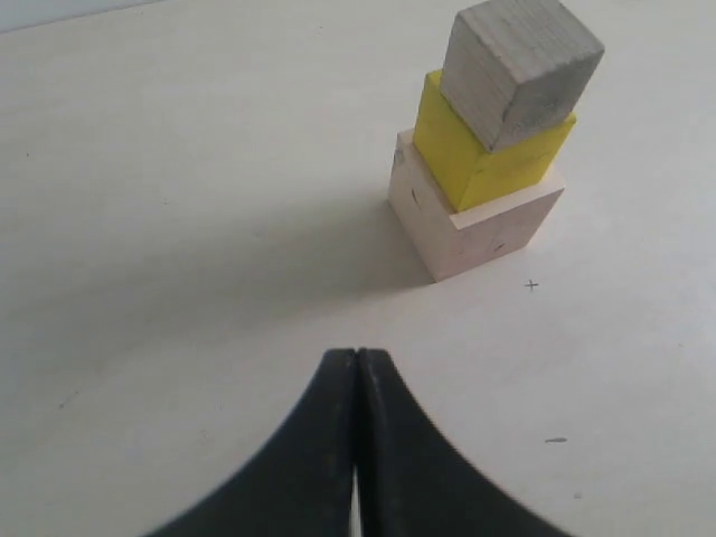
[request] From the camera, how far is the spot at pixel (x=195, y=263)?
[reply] 397 mm.
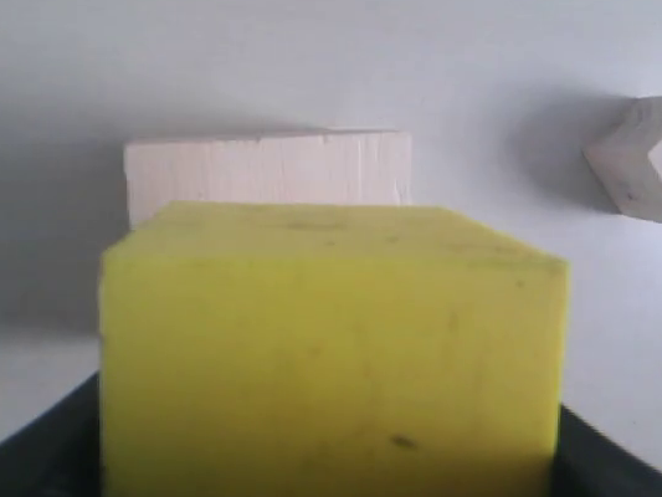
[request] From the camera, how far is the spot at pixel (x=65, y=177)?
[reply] 223 mm.
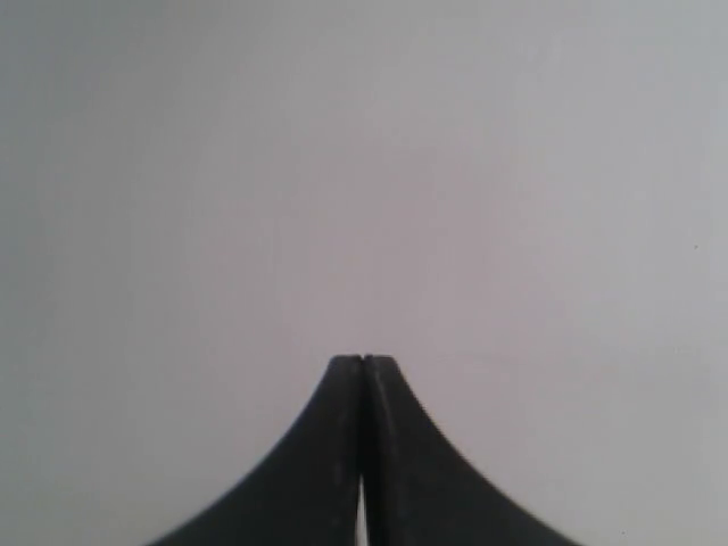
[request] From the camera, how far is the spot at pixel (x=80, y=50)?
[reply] 576 mm.
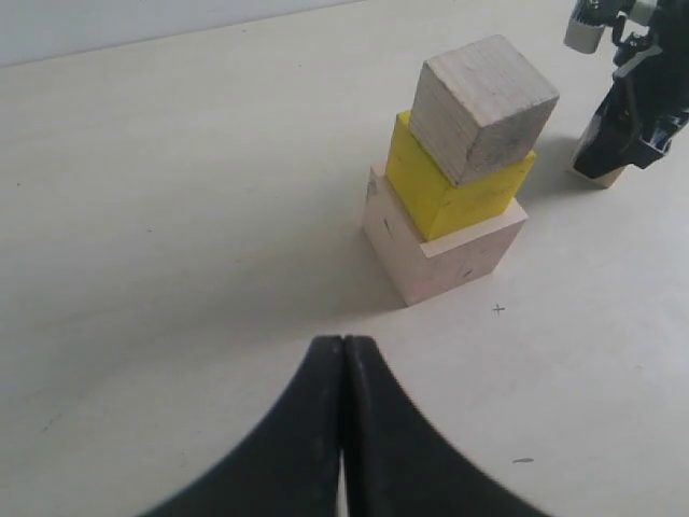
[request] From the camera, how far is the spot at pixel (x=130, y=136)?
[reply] 476 mm.
